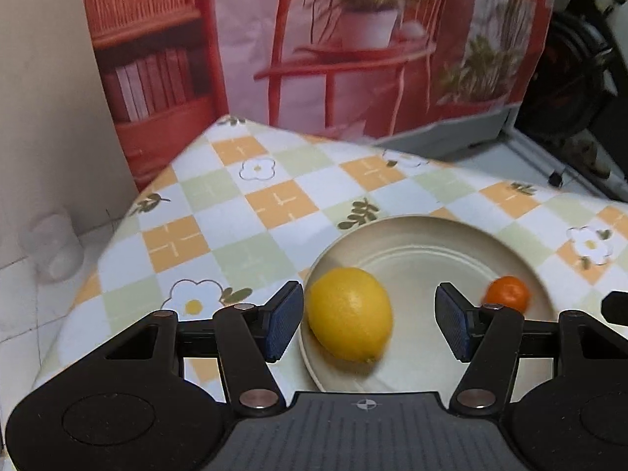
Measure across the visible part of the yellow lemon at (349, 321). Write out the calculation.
True span ≈ 6.3 cm
Endpoints: (349, 267), (349, 363)
Span in pixels = 363 - 267 = 96 px
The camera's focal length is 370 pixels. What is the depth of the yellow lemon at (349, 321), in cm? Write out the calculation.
Depth = focal length × true span / span in pixels = 370 × 6.3 / 96 = 24.3 cm
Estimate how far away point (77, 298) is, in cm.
24.5
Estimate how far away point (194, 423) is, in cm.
4.9
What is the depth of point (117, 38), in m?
0.44
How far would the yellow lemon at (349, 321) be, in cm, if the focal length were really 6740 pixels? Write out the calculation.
Depth = focal length × true span / span in pixels = 6740 × 6.3 / 96 = 442.3 cm
